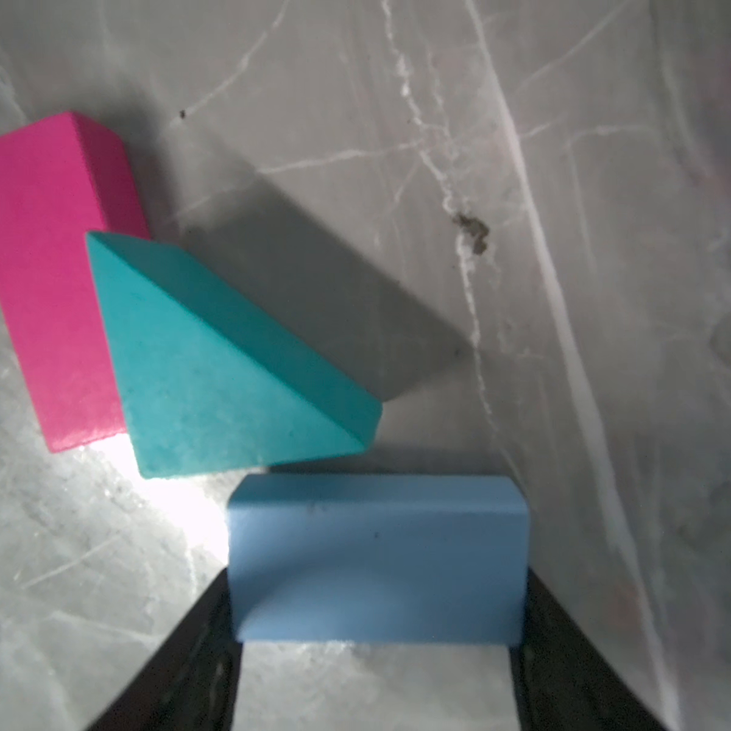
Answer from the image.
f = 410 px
To grasp the teal triangle at (204, 380), the jaws have to slide left.
I need to move sideways to line up with the magenta block at (39, 273), and the move is 2.7 inches left.
The gap from the gripper tips to the light blue block at (373, 557) is around 0.8 inches.
The along-axis distance from the fingertips to the magenta block at (39, 273) works out to 0.7 inches.
The gripper, to aim squarely at the teal triangle at (204, 380), must move in the image up.
